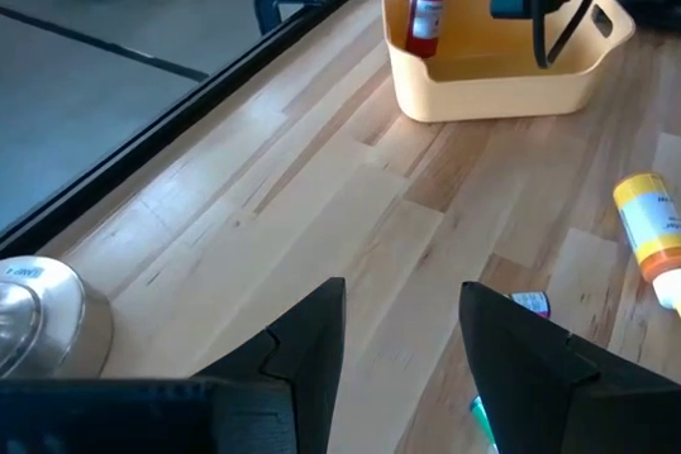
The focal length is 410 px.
Operator: How much does the wrist need to advance for the fingertips to be even with the orange-yellow bottle?
1. 0.200 metres
2. 0.133 metres
Robot: 2
Operator: Find the left/right offset of the orange-yellow bottle relative to the tips of the gripper.
1. 0.172 metres to the right
2. 0.172 metres to the left
Robot: 1
Operator: What lateral offset separates the orange bin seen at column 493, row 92 from the gripper's fingertips?
1. 0.093 metres to the left
2. 0.093 metres to the right
Robot: 2
Operator: Please report the up or down distance, in the wrist camera image, between the gripper's pointing line and the orange bin.
1. 0.046 metres up
2. 0.046 metres down
Robot: 1
